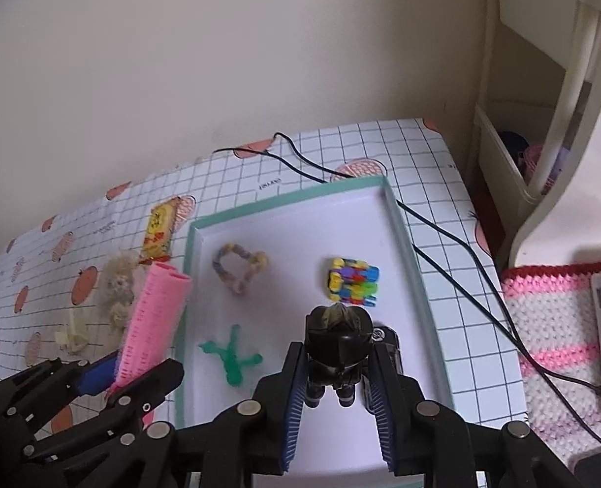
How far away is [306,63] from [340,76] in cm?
5.5

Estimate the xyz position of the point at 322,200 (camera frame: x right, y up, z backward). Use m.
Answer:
(0.024, 0.048, -0.333)

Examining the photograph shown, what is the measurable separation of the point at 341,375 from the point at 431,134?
0.378 meters

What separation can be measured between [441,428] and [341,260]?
0.200 metres

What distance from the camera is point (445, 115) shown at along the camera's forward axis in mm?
433

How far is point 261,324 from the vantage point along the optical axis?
0.280m

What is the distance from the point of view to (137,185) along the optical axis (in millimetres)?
492

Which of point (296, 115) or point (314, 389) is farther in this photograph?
point (296, 115)

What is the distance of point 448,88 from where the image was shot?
391 mm

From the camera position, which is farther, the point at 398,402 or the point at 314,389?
the point at 314,389

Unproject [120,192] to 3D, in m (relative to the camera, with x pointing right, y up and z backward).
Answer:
(-0.344, 0.104, -0.500)

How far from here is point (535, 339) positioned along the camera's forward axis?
0.208 metres

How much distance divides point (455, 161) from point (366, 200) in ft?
0.973

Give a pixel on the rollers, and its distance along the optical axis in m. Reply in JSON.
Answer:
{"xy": [151, 318], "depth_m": 0.147}

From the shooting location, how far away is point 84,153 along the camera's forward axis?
0.495m

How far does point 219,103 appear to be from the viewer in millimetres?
447

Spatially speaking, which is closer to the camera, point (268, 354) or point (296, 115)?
point (268, 354)

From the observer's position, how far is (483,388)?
19.6cm
